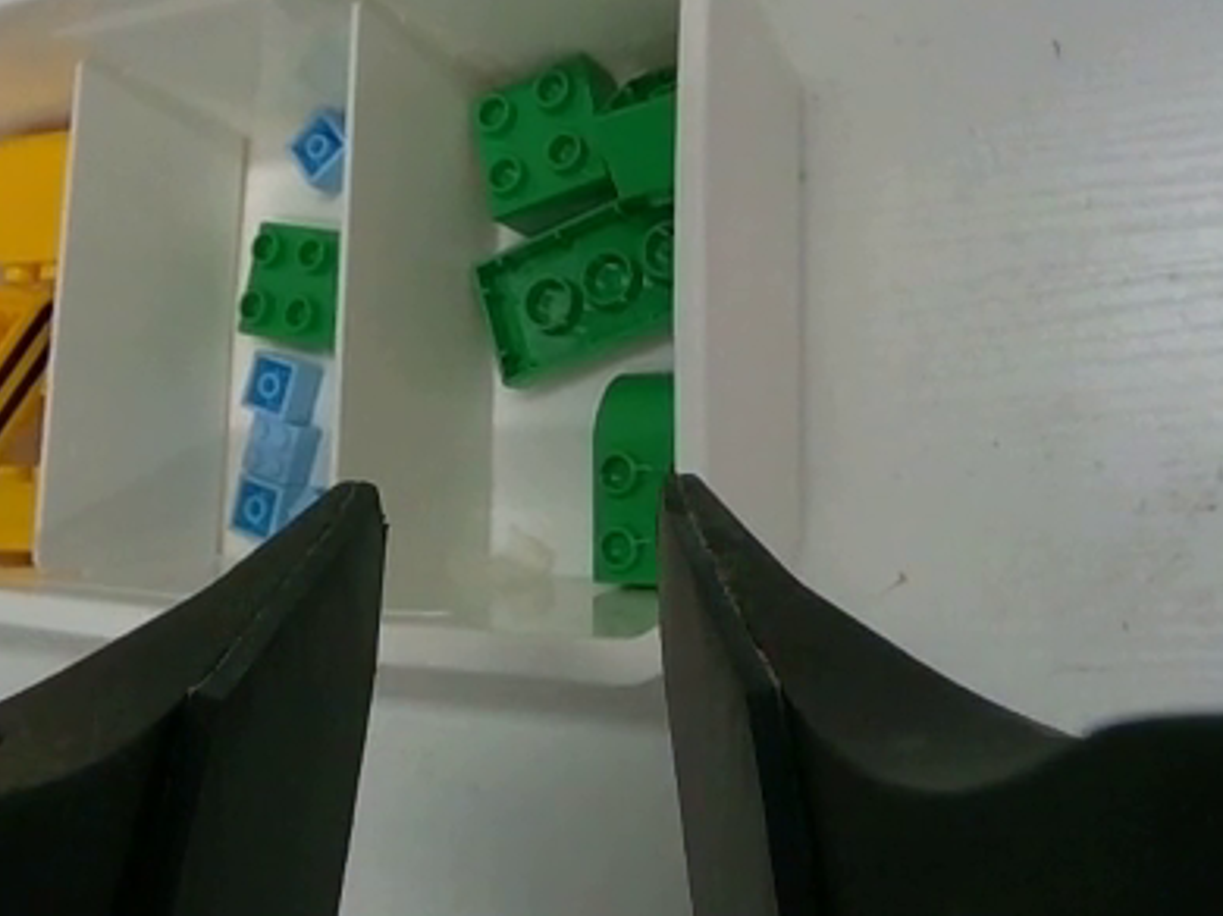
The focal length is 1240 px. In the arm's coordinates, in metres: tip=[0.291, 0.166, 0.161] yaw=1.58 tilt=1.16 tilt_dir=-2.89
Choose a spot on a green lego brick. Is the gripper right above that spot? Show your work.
Green lego brick: at (572, 296)
Going straight down, the gripper lands at: (843, 553)
Offset right in the image: about -0.053 m
Offset up in the image: about 0.058 m
Image right, in the arm's axes = (cos(yaw), sin(yaw)) = (cos(1.58), sin(1.58)) = (-0.009, 1.000)
Image up, in the arm's axes = (-sin(yaw), cos(yaw)) = (-1.000, -0.009)
Move = offset right * image right + offset up * image up = -0.053 * (-0.009, 1.000) + 0.058 * (-1.000, -0.009) = (-0.058, -0.054) m
New position = tip + move = (0.291, 0.166) + (-0.058, -0.054) = (0.233, 0.112) m
Length of the move = sqrt((-0.058)^2 + (-0.054)^2) = 0.079 m
Lined up (within 0.02 m)? 0.079 >= 0.02, so no
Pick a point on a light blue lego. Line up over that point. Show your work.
Light blue lego: at (321, 145)
Going straight down, the gripper lands at: (843, 553)
Offset right in the image: about -0.129 m
Offset up in the image: about 0.111 m
Image right, in the arm's axes = (cos(yaw), sin(yaw)) = (cos(1.58), sin(1.58)) = (-0.009, 1.000)
Image up, in the arm's axes = (-sin(yaw), cos(yaw)) = (-1.000, -0.009)
Move = offset right * image right + offset up * image up = -0.129 * (-0.009, 1.000) + 0.111 * (-1.000, -0.009) = (-0.110, -0.130) m
New position = tip + move = (0.291, 0.166) + (-0.110, -0.130) = (0.181, 0.036) m
Length of the move = sqrt((-0.110)^2 + (-0.130)^2) = 0.170 m
Lined up already (within 0.02 m)? 0.170 >= 0.02, so no
